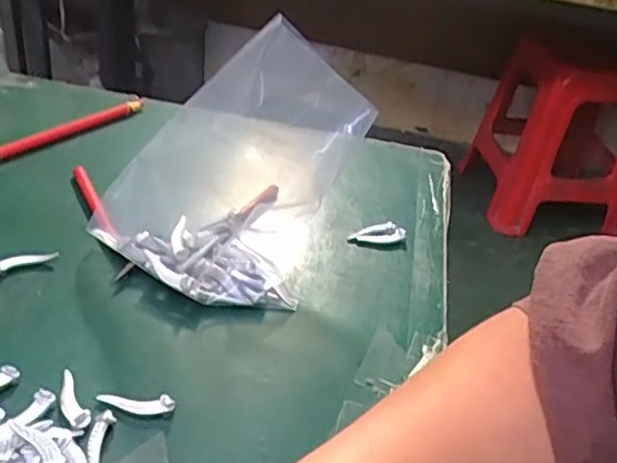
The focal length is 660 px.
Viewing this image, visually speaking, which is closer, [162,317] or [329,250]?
[162,317]

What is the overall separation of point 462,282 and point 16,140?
137.5 cm

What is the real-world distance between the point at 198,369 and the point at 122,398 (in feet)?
0.147

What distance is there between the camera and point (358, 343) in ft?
1.301

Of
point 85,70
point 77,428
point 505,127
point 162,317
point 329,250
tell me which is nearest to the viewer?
point 77,428

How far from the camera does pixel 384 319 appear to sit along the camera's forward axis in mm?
416

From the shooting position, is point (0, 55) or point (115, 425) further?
point (0, 55)

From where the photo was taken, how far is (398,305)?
426 mm

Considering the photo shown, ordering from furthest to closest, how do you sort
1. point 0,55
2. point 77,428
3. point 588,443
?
point 0,55
point 77,428
point 588,443

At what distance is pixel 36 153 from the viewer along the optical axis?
515 millimetres

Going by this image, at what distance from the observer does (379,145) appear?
594 mm

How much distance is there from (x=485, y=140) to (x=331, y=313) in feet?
5.932

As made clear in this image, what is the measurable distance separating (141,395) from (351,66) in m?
1.864

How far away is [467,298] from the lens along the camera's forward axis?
172.1cm

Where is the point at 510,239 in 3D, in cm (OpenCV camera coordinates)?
(59.4, 2.3, 192.6)

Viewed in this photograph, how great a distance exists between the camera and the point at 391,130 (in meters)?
2.249

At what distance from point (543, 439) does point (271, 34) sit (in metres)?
0.228

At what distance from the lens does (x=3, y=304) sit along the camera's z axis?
38.5cm

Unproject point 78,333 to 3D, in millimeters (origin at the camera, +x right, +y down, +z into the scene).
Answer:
(-130, 58, 373)

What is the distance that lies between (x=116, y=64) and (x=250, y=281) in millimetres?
1742

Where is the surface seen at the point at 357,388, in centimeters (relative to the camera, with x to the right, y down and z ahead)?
(2.8, 8.8, 36.8)

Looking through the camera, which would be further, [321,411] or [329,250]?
[329,250]

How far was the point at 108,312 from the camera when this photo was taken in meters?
0.390
